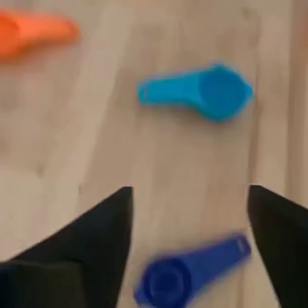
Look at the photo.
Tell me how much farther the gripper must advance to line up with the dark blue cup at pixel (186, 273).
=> Roughly 129 millimetres.
